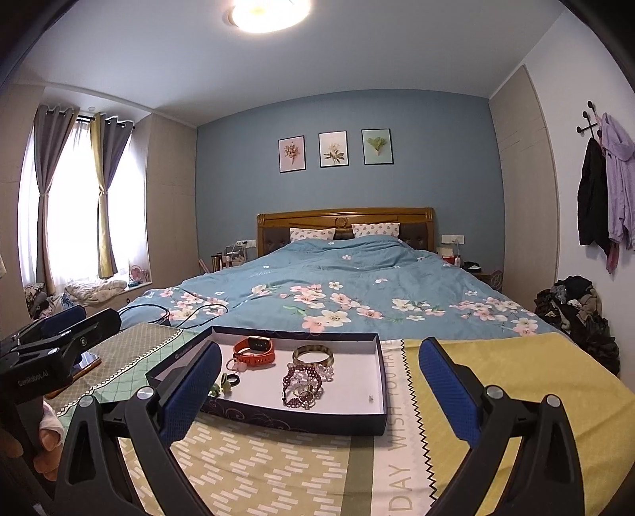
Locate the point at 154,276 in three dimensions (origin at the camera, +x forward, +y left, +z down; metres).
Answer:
(2.168, 1.742, 0.012)

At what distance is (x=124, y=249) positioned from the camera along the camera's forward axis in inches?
80.58

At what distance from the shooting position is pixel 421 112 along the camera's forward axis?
6.494 ft

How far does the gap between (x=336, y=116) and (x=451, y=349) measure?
2.59 meters

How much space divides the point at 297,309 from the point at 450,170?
2247 millimetres

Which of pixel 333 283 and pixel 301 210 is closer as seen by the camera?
pixel 333 283

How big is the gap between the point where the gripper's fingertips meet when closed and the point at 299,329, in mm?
488

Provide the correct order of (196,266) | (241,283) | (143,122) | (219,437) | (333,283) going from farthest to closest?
1. (196,266)
2. (143,122)
3. (241,283)
4. (333,283)
5. (219,437)

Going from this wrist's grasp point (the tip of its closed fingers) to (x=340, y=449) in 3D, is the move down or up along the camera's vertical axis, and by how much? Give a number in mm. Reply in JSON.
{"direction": "down", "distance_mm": 128}

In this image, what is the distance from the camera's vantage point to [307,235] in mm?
2281

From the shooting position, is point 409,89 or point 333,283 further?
point 409,89

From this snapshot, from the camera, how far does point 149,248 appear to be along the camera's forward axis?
82.10 inches

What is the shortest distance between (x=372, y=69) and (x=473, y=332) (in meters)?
2.38

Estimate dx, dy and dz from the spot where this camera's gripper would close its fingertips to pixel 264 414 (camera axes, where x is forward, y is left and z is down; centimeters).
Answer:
(8.3, 5.6, 10.3)

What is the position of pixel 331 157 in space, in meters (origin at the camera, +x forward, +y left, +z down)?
(2.301, -0.127, -1.201)

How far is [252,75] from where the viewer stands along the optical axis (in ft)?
5.49

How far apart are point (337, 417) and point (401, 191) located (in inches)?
93.18

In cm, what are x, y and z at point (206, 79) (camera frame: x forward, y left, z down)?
(157.5, 107.2, -185.6)

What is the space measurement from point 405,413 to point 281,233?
2.35 metres

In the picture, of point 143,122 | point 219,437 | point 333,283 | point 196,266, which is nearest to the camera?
point 219,437

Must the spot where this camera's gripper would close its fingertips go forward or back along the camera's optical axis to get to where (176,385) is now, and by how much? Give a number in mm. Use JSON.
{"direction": "back", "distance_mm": 59}

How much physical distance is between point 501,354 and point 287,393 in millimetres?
332

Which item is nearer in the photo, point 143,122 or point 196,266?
point 143,122

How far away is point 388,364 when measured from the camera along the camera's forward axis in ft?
1.09

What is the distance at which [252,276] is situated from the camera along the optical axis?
4.158ft

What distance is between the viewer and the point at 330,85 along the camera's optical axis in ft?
6.52

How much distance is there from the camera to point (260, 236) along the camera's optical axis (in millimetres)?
2540
